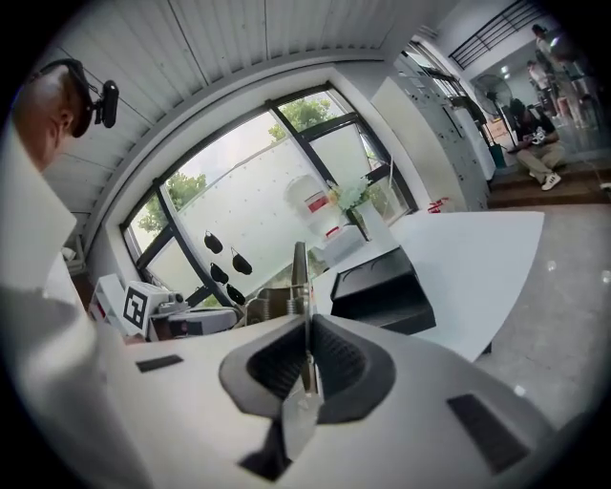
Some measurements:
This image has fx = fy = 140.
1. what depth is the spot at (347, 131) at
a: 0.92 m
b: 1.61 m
b
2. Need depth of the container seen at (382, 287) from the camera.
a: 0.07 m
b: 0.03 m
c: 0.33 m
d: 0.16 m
c
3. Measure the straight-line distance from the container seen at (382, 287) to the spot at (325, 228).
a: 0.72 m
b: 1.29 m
a
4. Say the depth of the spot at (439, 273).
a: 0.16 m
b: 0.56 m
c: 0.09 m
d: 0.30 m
d
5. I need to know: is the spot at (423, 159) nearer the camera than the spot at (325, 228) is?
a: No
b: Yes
a
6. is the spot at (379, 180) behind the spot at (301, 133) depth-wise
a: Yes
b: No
a
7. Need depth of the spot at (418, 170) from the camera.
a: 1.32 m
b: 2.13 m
a
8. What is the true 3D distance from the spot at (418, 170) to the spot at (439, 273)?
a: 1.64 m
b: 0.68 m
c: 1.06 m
a
